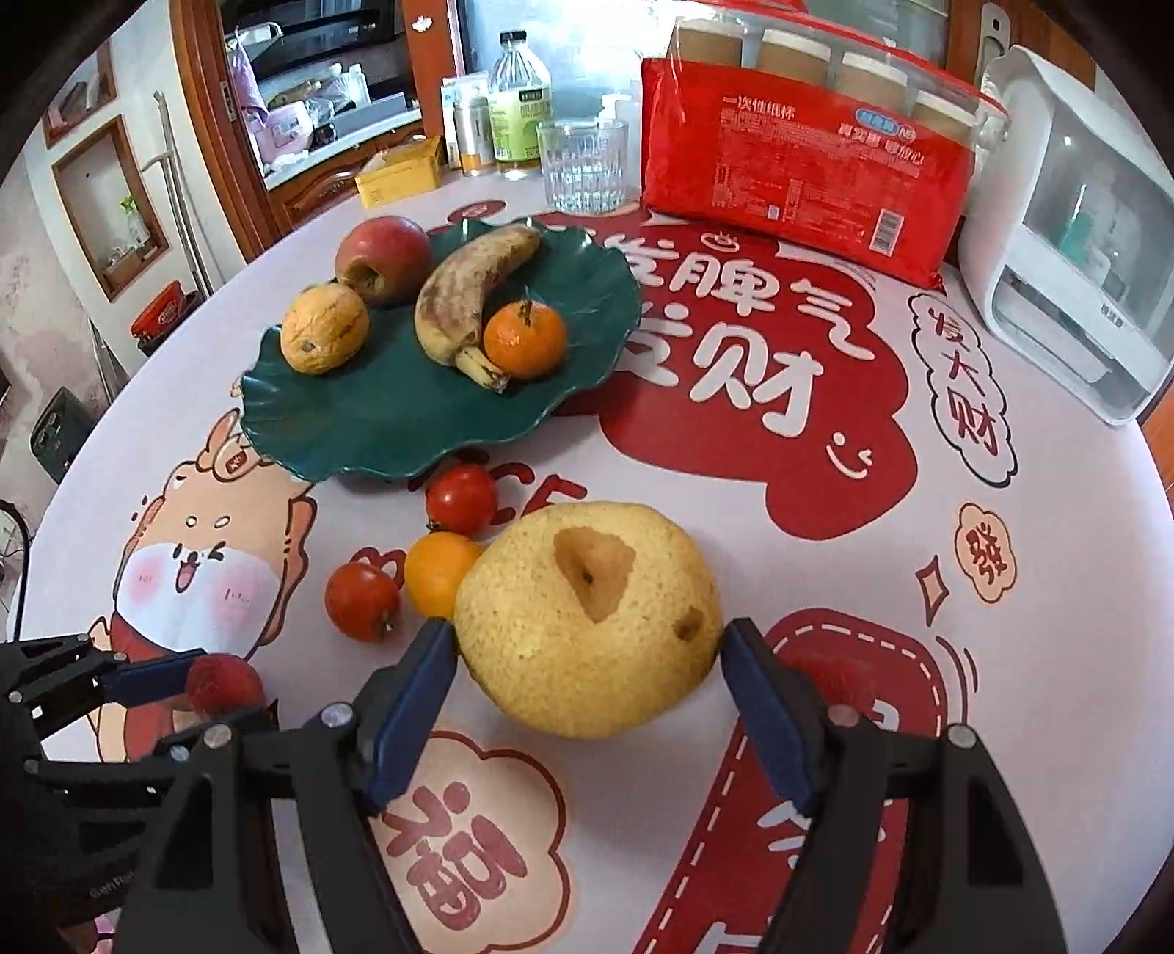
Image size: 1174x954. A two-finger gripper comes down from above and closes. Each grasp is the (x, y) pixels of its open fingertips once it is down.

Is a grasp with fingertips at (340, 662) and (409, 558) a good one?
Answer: Yes

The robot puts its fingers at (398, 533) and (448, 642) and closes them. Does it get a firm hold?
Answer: No

